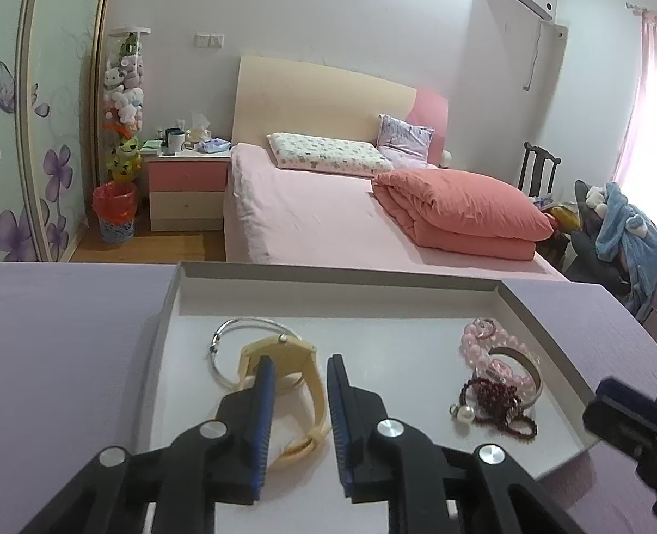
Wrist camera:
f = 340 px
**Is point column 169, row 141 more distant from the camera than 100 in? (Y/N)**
N

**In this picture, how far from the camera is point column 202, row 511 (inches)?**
Approximately 1.8 in.

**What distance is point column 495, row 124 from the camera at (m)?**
Depth: 2.381 m.

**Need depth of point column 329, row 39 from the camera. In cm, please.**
174.4 cm or so.

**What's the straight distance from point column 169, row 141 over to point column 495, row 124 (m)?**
Roughly 2.462 m in a straight line.

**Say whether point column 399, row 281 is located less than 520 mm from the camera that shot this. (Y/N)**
Y

